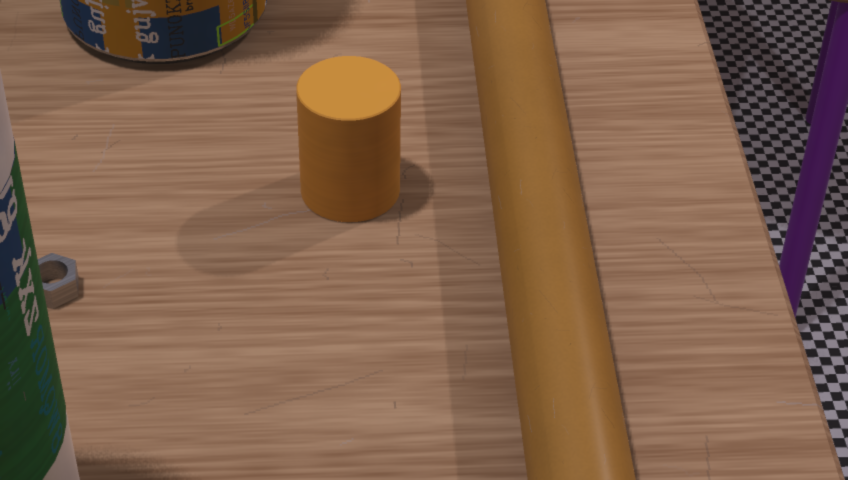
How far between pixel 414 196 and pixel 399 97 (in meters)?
0.04

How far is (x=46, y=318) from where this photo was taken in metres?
0.34

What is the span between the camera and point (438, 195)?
0.48 m

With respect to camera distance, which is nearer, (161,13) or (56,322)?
(56,322)

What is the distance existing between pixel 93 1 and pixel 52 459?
19.5 centimetres

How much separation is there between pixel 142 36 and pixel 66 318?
108 millimetres

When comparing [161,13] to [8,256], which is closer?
[8,256]

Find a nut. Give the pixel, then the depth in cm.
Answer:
(59,271), 44.8 cm

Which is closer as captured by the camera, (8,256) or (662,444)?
(8,256)

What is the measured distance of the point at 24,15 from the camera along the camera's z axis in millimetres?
538

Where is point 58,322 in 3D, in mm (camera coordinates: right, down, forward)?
(-96, 22, 438)

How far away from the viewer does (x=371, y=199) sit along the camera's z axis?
464 mm

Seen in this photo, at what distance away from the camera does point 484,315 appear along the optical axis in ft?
1.45

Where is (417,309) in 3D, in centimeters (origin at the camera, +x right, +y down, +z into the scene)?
(-0.2, 1.8, 44.4)

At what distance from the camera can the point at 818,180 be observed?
158.5 centimetres

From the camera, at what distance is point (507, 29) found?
1.620 feet

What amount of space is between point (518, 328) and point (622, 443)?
4.4cm

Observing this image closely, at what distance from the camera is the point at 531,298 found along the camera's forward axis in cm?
41.5
